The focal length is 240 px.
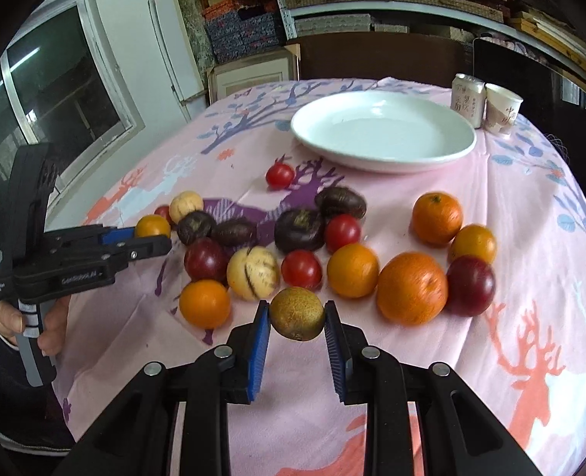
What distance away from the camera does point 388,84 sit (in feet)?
1.506

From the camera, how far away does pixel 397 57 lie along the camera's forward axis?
781 millimetres

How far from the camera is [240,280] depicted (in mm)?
161

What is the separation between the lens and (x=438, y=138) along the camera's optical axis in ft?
0.869

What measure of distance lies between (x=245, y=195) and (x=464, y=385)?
0.855 feet

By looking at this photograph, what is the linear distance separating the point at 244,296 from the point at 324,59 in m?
1.250

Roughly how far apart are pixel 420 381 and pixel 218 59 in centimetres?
183.2

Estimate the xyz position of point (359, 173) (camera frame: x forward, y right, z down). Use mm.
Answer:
(250, 73, -72)

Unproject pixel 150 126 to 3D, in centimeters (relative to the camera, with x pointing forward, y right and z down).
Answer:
(110.1, -83.8, -66.5)

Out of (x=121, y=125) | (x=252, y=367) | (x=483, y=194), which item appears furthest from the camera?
(x=121, y=125)

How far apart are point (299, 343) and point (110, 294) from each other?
230mm

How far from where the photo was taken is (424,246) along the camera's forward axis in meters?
0.174

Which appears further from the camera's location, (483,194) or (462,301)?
(483,194)

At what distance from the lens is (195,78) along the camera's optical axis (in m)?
1.209

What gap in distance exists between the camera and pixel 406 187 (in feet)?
0.729

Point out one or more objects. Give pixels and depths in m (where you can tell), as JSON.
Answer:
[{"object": "drink can", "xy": [466, 100], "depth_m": 0.259}, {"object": "lone red tomato", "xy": [279, 174], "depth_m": 0.242}, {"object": "paper cup", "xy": [502, 107]}, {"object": "small brownish-green fruit", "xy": [296, 318], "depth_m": 0.103}, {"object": "empty white plate", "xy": [382, 134], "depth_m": 0.293}]

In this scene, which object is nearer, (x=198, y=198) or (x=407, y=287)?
(x=407, y=287)

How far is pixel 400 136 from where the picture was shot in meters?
0.282
